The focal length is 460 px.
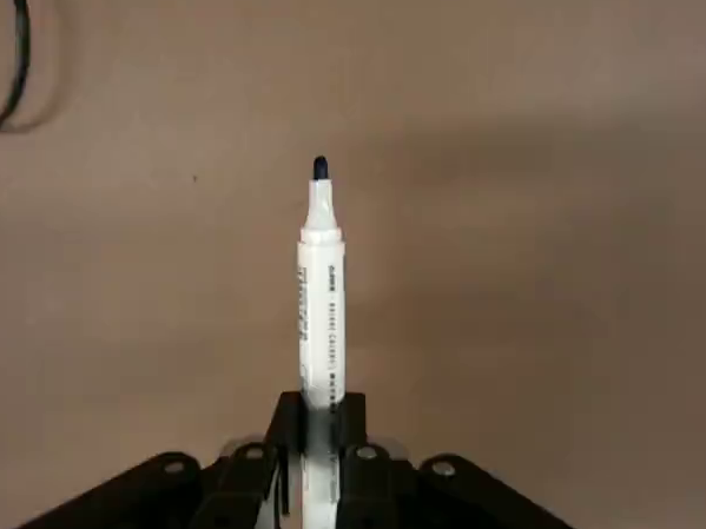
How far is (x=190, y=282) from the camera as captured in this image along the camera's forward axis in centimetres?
24.9

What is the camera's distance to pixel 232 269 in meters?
0.248

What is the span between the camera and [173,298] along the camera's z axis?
251 millimetres

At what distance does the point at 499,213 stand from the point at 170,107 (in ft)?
0.582

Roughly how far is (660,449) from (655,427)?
0.63 inches

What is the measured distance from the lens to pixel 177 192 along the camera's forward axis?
0.239 metres

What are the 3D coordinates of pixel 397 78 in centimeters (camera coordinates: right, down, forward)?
(2.2, -9.2, 22.7)

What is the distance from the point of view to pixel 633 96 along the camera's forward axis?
229 mm

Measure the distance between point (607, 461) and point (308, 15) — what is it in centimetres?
30.2

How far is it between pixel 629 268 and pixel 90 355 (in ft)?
1.003

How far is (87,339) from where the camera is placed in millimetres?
256

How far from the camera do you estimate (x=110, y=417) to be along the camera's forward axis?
0.267 m

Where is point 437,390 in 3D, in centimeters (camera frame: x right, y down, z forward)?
(4.9, 7.3, 26.4)

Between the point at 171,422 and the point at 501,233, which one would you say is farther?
the point at 171,422

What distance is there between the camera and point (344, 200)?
0.240m

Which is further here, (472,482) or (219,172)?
(219,172)

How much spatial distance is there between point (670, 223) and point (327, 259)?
0.207m

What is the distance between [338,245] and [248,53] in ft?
0.453

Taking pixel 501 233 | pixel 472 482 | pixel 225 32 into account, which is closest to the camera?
pixel 472 482

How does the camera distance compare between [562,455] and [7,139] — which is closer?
[7,139]

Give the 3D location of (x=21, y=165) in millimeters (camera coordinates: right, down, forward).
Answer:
(-172, -52, 235)

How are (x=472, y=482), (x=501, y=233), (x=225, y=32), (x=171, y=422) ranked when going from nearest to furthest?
(x=472, y=482) → (x=225, y=32) → (x=501, y=233) → (x=171, y=422)

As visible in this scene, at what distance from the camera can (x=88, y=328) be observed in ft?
0.835
